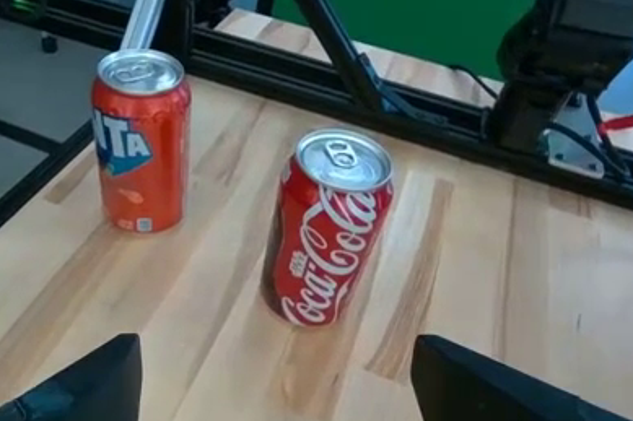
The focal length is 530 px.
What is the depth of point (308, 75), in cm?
57.7
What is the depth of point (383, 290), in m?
0.40
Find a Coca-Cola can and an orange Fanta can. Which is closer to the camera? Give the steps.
Coca-Cola can: pixel (329, 228), depth: about 29.2 cm
Orange Fanta can: pixel (137, 142), depth: about 34.0 cm
Comparison: 29.2 < 34.0
Answer: Coca-Cola can
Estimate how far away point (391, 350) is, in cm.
36.2
